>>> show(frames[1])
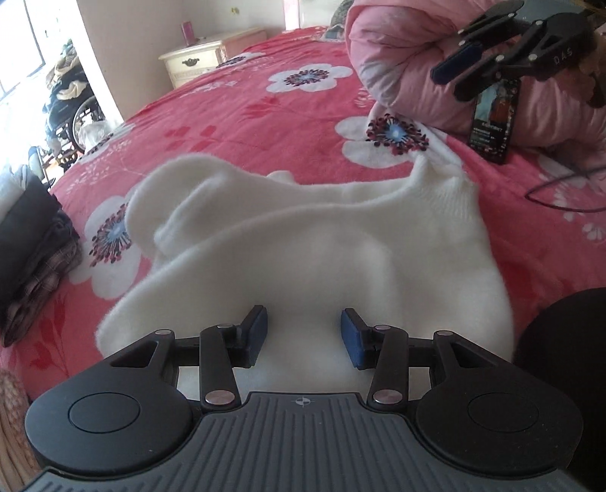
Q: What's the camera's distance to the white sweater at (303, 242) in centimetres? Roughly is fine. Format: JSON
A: {"estimate_cm": 18}
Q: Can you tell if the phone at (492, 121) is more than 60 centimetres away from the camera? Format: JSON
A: {"estimate": false}
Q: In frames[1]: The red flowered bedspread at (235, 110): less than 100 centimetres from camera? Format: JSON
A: {"estimate": true}
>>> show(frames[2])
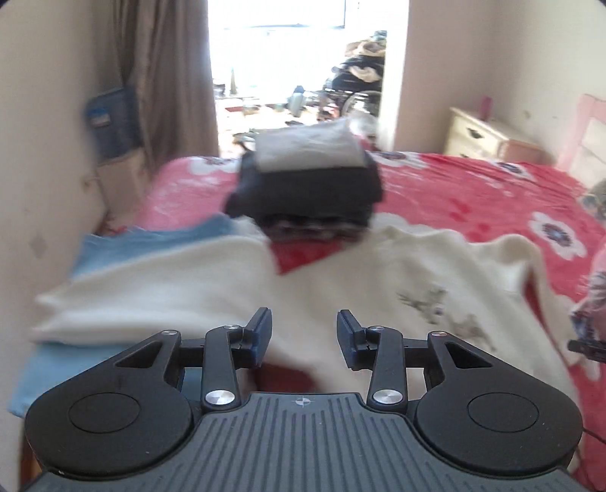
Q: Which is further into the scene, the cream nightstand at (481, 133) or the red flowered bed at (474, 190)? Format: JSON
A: {"estimate": "cream nightstand"}
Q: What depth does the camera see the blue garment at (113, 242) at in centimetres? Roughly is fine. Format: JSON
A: {"estimate_cm": 34}
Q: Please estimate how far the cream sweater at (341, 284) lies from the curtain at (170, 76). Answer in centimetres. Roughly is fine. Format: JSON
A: {"estimate_cm": 157}
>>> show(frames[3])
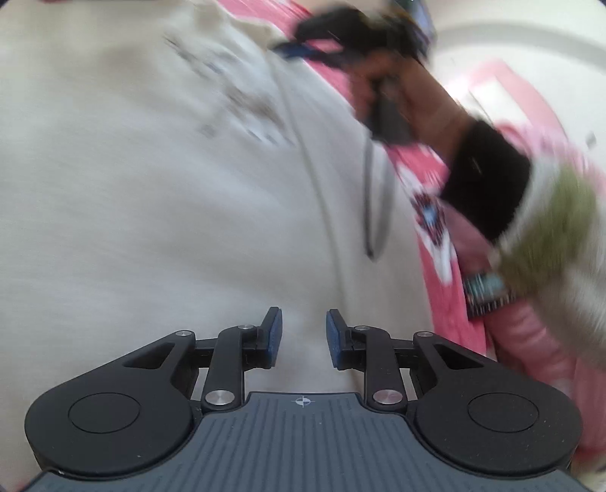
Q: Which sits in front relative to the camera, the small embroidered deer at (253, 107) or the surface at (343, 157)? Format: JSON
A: {"estimate": "small embroidered deer at (253, 107)"}
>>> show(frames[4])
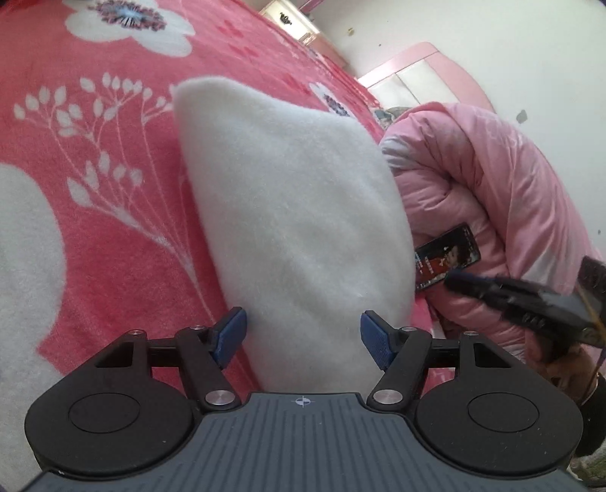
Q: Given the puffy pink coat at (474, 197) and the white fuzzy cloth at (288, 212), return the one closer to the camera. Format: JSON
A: {"estimate": "white fuzzy cloth"}
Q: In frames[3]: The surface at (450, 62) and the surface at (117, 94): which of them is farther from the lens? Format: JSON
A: {"estimate": "surface at (450, 62)"}
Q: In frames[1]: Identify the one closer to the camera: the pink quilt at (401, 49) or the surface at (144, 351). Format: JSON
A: {"estimate": "surface at (144, 351)"}
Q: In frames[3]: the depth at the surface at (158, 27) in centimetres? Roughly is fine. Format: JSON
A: {"estimate_cm": 20}
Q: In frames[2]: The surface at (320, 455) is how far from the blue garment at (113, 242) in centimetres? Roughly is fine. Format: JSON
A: {"estimate_cm": 41}
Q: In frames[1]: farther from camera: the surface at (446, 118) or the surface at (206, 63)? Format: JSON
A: {"estimate": "surface at (206, 63)"}
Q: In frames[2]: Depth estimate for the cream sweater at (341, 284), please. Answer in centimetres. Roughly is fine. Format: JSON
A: {"estimate_cm": 47}
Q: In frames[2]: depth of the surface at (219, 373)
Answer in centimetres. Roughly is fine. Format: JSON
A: {"estimate_cm": 7}
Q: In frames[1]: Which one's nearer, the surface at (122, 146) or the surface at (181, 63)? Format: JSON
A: {"estimate": "surface at (122, 146)"}
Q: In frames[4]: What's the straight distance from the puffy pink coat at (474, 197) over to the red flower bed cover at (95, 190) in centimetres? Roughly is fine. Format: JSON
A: {"estimate_cm": 56}
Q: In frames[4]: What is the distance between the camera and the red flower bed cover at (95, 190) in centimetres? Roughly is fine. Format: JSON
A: {"estimate_cm": 14}
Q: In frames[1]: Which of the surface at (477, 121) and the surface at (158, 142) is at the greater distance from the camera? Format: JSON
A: {"estimate": "surface at (158, 142)"}
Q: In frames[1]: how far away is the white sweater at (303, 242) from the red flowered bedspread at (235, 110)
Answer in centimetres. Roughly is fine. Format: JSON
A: {"estimate_cm": 55}
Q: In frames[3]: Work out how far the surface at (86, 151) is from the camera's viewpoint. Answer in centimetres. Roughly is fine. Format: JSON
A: {"estimate_cm": 14}
